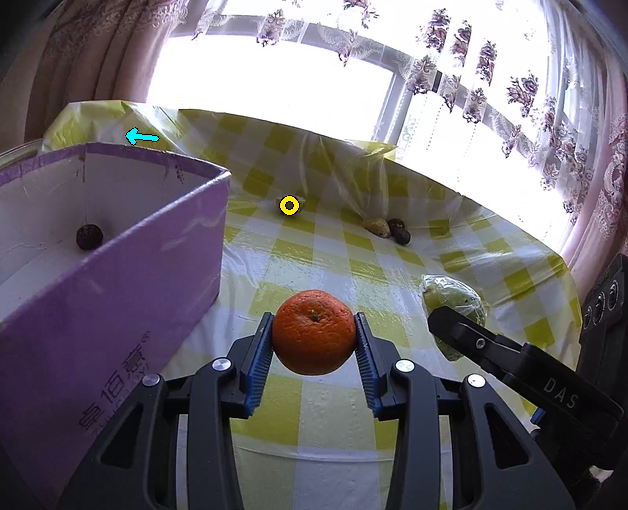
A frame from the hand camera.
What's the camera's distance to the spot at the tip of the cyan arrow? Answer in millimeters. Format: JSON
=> {"value_mm": 252}
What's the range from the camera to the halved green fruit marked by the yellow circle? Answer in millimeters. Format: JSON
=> {"value_mm": 438}
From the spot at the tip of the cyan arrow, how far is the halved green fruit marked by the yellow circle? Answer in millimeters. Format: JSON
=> {"value_mm": 318}
